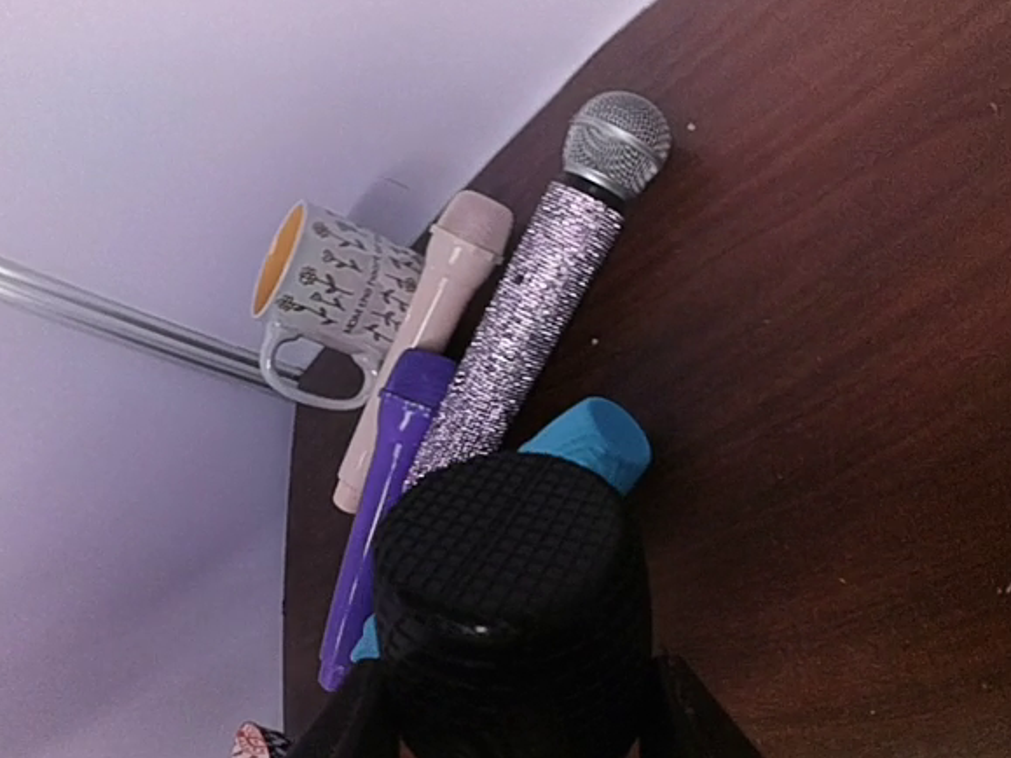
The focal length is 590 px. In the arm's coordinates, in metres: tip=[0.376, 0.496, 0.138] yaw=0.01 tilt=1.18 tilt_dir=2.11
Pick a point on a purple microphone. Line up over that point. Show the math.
Purple microphone: pixel (419, 381)
Spot straight below the gripper: (814, 652)
Error right in the picture ≈ -0.178 m
Error up in the picture ≈ 0.160 m
Picture right, in the arm's axes = (cos(yaw), sin(yaw)) = (cos(0.01), sin(0.01)) = (1.000, 0.010)
Picture up, in the arm's axes = (-sin(yaw), cos(yaw)) = (-0.010, 1.000)
Move = error right × picture right + error up × picture up = -0.178 × (1.000, 0.010) + 0.160 × (-0.010, 1.000) = (-0.180, 0.158) m
New position = tip + move = (0.376, 0.496) + (-0.180, 0.158) = (0.196, 0.654) m
Distance to move = √((-0.180)² + 0.158²) = 0.240 m
Lined up already (within 0.02 m)? 0.240 ≥ 0.02, so no
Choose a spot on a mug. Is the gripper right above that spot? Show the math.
Mug: pixel (337, 285)
Spot straight below the gripper: (814, 652)
Error right in the picture ≈ -0.210 m
Error up in the picture ≈ 0.226 m
Picture right, in the arm's axes = (cos(yaw), sin(yaw)) = (cos(0.01), sin(0.01)) = (1.000, 0.010)
Picture up, in the arm's axes = (-sin(yaw), cos(yaw)) = (-0.010, 1.000)
Move = error right × picture right + error up × picture up = -0.210 × (1.000, 0.010) + 0.226 × (-0.010, 1.000) = (-0.212, 0.224) m
New position = tip + move = (0.376, 0.496) + (-0.212, 0.224) = (0.164, 0.720) m
Distance to move = √((-0.212)² + 0.224²) = 0.308 m
Lined up (within 0.02 m)? 0.308 ≥ 0.02, so no
